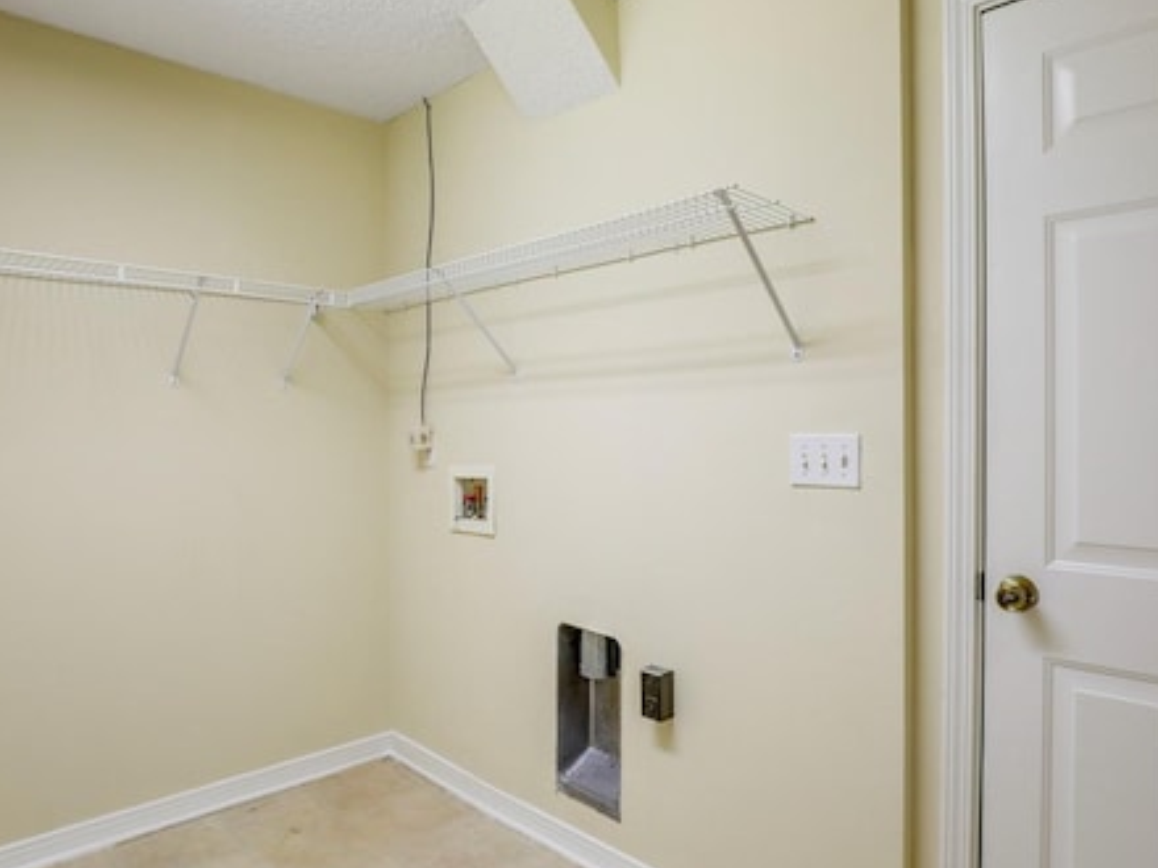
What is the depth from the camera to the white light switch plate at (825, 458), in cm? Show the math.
Edge pixels: (789, 458), (861, 458)
Real size across the line of sight ≈ 15.3 cm
Apparent size = 861 - 789 = 72 px
Focal length ≈ 820 px
Distance from the camera = focal length × real size / apparent size = 820 × 15.3 / 72 = 174.2 cm
